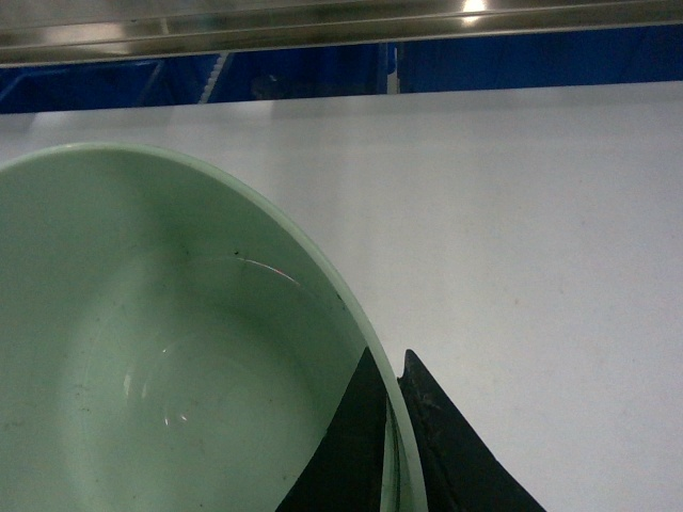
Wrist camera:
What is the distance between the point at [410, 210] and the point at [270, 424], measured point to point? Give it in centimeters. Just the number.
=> 27.1
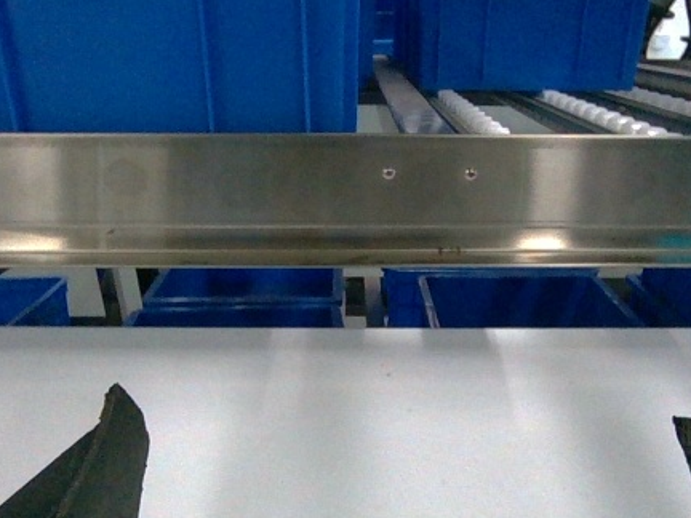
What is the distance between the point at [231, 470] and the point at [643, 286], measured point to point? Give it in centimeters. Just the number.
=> 96.2
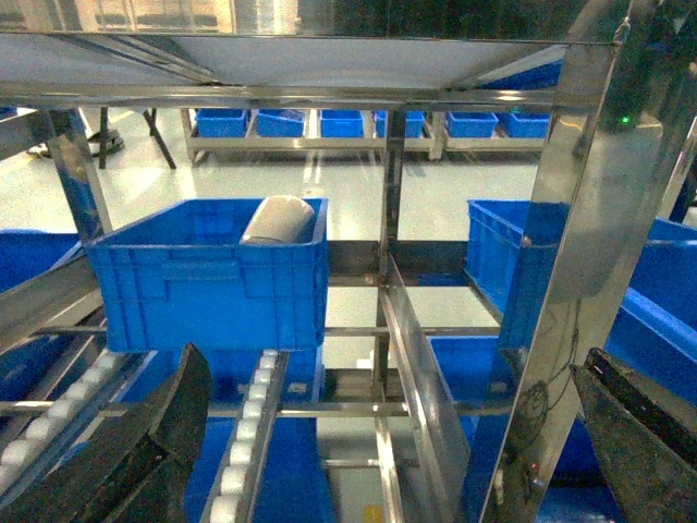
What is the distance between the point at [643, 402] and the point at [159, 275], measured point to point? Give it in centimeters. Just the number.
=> 61.3
